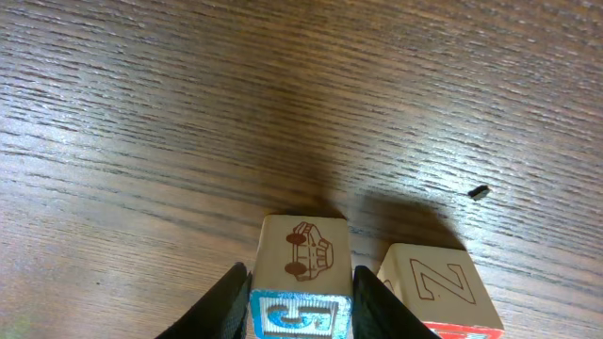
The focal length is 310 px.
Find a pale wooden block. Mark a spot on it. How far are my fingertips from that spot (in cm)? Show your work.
Where the fingertips would meet: at (298, 281), depth ~ 9.5 cm
Pale wooden block: at (300, 299), depth ~ 8.3 cm
Forward = object depth - fingertip depth = 8.3 - 9.5 = -1.2 cm
Right of the fingertips ~ 0.1 cm
Down from the fingertips ~ 0.1 cm
Straight-line distance = sqrt(forward**2 + right**2 + down**2) = sqrt((-1.2)**2 + 0.1**2 + 0.1**2) = 1.2 cm
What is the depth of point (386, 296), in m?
0.071
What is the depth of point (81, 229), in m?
0.121
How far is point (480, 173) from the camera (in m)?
0.094
